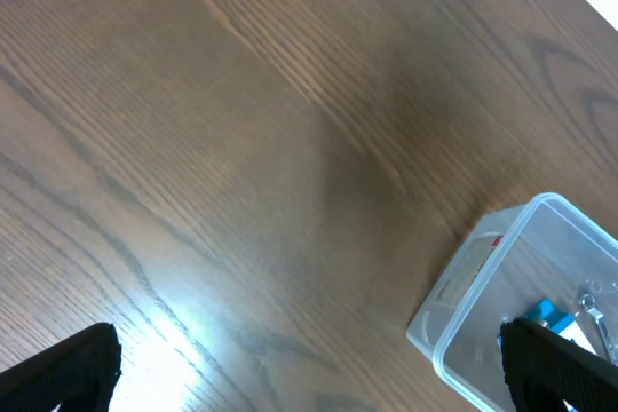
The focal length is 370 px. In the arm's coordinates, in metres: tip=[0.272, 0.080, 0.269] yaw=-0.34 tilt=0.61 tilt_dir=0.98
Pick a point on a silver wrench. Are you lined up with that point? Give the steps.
Silver wrench: pixel (586, 299)
Where the gripper would land if lowered straight down: (274, 275)
Gap right in the image: about 0.352 m
Gap up in the image: about -0.027 m
Image right, in the arm's axes = (cos(yaw), sin(yaw)) = (cos(-0.34), sin(-0.34)) = (0.943, -0.333)
Image up, in the arm's axes = (-sin(yaw), cos(yaw)) = (0.333, 0.943)
Move = gap right * image right + gap up * image up = 0.352 * (0.943, -0.333) + (-0.027) * (0.333, 0.943) = (0.323, -0.143) m
Goal = tip + move = (0.272, 0.080) + (0.323, -0.143) = (0.595, -0.063) m
Length of the move = sqrt(0.323^2 + (-0.143)^2) = 0.353 m
Lined up (within 0.02 m)? 0.353 >= 0.02, so no
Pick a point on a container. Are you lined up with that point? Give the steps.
Container: pixel (535, 253)
Where the gripper would land if lowered straight down: (274, 275)
Gap right in the image: about 0.290 m
Gap up in the image: about 0.024 m
Image right, in the arm's axes = (cos(yaw), sin(yaw)) = (cos(-0.34), sin(-0.34)) = (0.943, -0.333)
Image up, in the arm's axes = (-sin(yaw), cos(yaw)) = (0.333, 0.943)
Move = gap right * image right + gap up * image up = 0.290 * (0.943, -0.333) + 0.024 * (0.333, 0.943) = (0.281, -0.074) m
Goal = tip + move = (0.272, 0.080) + (0.281, -0.074) = (0.553, 0.006) m
Length of the move = sqrt(0.281^2 + (-0.074)^2) = 0.291 m
Lined up (within 0.02 m)? 0.291 >= 0.02, so no
